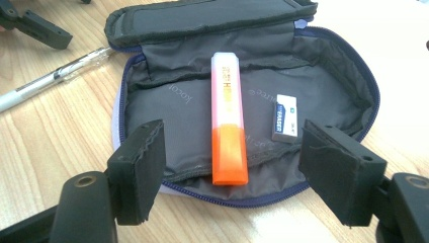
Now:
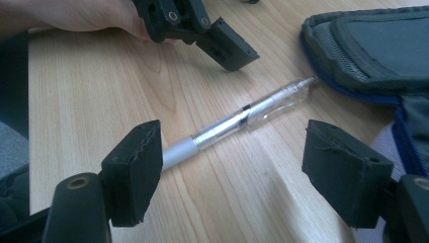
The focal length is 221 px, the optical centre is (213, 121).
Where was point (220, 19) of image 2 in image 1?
[27, 11]
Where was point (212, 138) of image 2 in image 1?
[34, 89]
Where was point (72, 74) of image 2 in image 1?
out of view
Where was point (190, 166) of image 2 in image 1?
[19, 109]
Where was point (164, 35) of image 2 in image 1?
moved
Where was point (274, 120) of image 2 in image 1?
[85, 75]
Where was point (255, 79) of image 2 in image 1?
[77, 53]
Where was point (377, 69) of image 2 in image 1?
[131, 33]
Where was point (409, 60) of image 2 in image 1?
[154, 27]
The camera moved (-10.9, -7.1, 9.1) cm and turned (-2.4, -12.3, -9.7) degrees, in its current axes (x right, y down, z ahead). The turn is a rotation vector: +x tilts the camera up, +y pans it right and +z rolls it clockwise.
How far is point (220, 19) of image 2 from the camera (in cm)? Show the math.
In image 1: (27, 11)
Lens distortion: small
With the camera's turn undone = (27, 11) rotated by (2.4, 12.3, 9.7) degrees = (112, -9)
Disparity in x = 112 − 220 = -108 px
Pixels from centre = 112 − 213 = -101 px
Depth = (focal length × move right − pixels from centre × move ahead) ÷ disparity = (221 × (-10.9) − (-101) × 9.1) ÷ (-108) = (-2408.9 − (-919.1)) ÷ (-108) = -1489.8 ÷ (-108) = 13.8 cm
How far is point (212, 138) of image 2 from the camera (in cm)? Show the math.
In image 1: (34, 89)
Lens distortion: small
With the camera's turn undone = (34, 89) rotated by (2.4, 12.3, 9.7) degrees = (108, 62)
Disparity in x = 108 − 212 = -104 px
Pixels from centre = 108 − 213 = -105 px
Depth = (focal length × move right − pixels from centre × move ahead) ÷ disparity = (221 × (-10.9) − (-105) × 9.1) ÷ (-104) = (-2408.9 − (-955.5)) ÷ (-104) = -1453.4 ÷ (-104) = 14.0 cm
